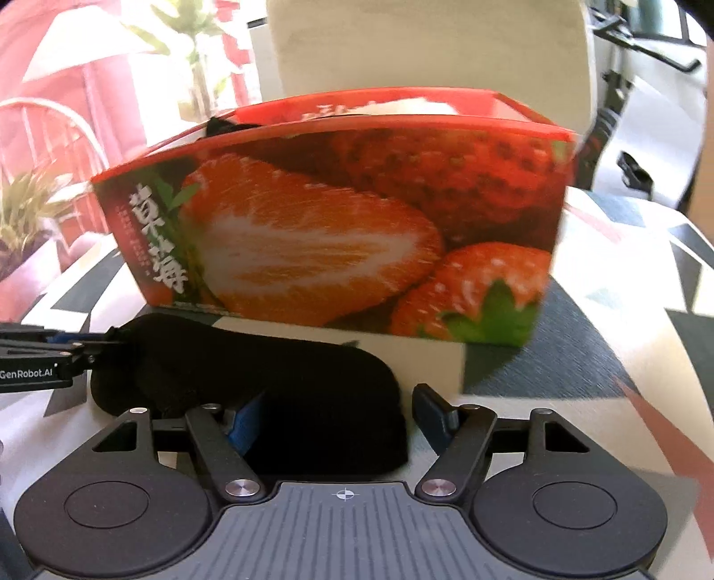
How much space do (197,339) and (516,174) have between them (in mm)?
203

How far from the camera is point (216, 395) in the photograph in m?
0.158

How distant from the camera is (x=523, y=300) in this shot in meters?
0.158

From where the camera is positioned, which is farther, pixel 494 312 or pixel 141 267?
pixel 141 267

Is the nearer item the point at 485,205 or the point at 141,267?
the point at 485,205

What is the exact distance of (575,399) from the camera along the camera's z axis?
0.485 ft

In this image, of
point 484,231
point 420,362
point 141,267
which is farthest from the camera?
point 141,267

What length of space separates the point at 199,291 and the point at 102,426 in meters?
0.122

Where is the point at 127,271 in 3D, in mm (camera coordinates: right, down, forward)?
(-250, -47, 333)

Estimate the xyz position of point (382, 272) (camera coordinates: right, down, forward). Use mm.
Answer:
(22, -21, 174)

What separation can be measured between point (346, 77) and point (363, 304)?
33.5cm

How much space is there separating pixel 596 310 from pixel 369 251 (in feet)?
0.587

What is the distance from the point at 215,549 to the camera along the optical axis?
4.0cm

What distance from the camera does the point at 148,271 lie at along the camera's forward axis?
0.234 meters

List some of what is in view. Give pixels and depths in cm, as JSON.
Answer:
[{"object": "box", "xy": [339, 214], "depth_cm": 15.7}]

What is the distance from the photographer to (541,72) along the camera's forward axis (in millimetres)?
269

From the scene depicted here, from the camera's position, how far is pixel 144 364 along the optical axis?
0.185 metres

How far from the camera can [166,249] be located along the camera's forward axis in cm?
20.9
